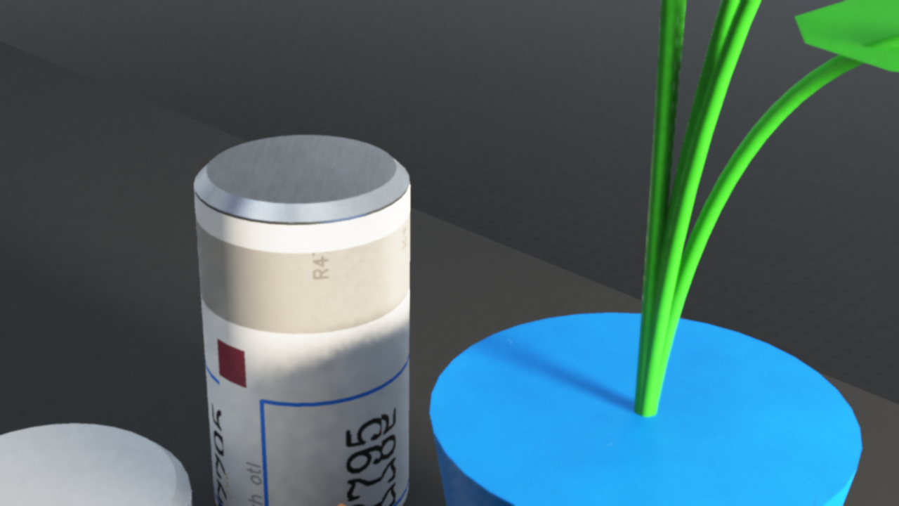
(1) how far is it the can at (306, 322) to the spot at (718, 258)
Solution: 234.8 centimeters
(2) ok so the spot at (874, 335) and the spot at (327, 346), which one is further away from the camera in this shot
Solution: the spot at (874, 335)
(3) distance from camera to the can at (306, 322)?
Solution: 40.5 centimeters
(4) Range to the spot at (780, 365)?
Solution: 36.5 centimeters
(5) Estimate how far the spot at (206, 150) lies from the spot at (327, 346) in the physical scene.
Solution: 38.8 centimeters
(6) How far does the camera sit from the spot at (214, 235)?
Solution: 40.4 centimeters
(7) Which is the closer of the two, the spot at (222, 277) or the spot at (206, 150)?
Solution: the spot at (222, 277)
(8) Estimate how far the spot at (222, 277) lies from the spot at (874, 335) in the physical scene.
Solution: 216.0 centimeters
